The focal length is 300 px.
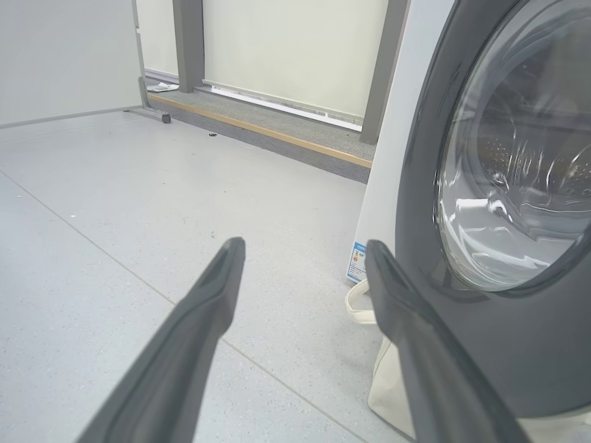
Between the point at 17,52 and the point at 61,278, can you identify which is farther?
the point at 17,52

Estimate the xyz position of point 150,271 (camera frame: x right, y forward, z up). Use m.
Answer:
(-0.335, 0.721, -0.116)

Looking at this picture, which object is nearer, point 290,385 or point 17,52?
point 290,385

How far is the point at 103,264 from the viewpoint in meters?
0.744

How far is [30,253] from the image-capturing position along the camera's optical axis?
0.763m

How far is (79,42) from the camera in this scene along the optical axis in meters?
1.361

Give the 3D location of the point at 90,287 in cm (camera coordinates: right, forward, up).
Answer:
(-45.2, 68.7, -14.4)

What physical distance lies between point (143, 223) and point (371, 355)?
693 millimetres

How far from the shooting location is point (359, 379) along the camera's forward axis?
53.8 cm

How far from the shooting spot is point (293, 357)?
565 mm

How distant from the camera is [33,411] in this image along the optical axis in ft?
1.570

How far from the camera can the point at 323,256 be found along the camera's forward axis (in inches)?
31.94

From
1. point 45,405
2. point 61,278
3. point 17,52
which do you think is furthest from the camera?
point 17,52

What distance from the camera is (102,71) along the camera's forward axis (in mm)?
1470

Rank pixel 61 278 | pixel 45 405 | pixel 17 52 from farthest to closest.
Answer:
pixel 17 52 > pixel 61 278 > pixel 45 405

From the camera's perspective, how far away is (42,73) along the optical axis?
4.374 ft

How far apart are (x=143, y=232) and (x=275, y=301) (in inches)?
17.01

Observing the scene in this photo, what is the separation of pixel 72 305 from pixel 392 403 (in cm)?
64.9

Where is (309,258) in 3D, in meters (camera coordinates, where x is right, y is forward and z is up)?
(0.037, 0.798, -0.096)

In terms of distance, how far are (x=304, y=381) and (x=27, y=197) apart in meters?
1.012

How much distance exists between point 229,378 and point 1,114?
1.553m

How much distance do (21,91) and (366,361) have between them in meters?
1.727

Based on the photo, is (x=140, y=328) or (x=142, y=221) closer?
(x=140, y=328)
